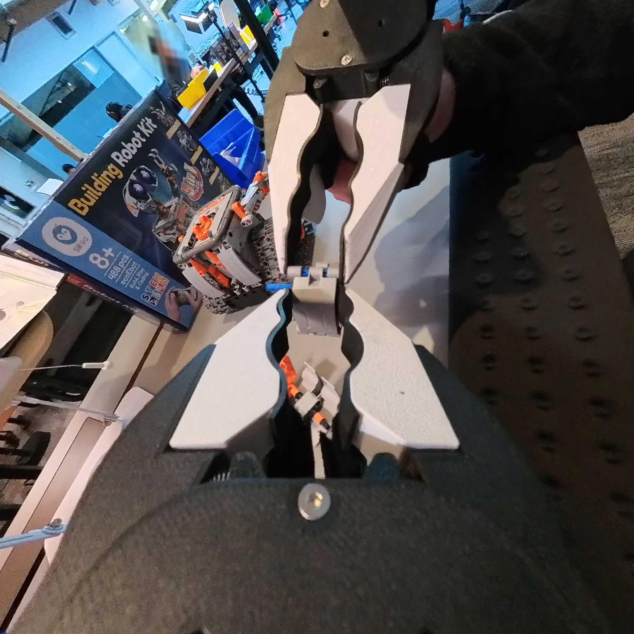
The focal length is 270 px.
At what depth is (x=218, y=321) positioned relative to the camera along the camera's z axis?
0.415 m

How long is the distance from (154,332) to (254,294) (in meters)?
0.295

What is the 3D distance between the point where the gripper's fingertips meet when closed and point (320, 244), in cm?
23.4

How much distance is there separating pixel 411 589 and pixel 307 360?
244 millimetres

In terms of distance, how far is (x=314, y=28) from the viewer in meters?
0.147

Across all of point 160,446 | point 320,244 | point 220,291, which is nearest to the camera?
point 160,446

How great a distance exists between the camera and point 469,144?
8.85 inches

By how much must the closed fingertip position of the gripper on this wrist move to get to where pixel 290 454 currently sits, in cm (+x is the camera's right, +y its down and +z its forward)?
(-2.2, 13.2, 7.4)

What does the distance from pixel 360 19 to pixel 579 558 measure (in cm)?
28.0

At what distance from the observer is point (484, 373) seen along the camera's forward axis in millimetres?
171

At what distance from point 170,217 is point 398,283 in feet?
1.234

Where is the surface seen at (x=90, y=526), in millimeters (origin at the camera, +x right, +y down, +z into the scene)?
(-42, 39, 49)

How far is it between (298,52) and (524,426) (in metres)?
0.245

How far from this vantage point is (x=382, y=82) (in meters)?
0.142

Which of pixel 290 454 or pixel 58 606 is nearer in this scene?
pixel 58 606

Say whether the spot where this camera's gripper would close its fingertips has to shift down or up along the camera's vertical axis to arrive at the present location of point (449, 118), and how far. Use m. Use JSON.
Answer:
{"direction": "up", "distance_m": 0.135}

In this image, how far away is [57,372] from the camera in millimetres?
1162

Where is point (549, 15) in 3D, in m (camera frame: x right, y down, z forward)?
(0.157, -0.204, 0.180)

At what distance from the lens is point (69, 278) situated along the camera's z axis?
338 mm

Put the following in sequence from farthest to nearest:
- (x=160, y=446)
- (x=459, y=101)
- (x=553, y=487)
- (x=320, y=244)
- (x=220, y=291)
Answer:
(x=320, y=244), (x=220, y=291), (x=459, y=101), (x=553, y=487), (x=160, y=446)

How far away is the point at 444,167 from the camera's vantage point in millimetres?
309

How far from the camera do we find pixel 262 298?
356 millimetres

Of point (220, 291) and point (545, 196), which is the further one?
point (220, 291)

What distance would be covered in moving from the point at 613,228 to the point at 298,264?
1.178 m

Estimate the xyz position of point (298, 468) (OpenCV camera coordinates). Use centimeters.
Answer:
(-1.5, 12.6, 22.1)

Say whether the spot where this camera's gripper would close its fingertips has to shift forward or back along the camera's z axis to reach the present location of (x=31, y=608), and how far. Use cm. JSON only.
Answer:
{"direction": "back", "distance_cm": 11.1}
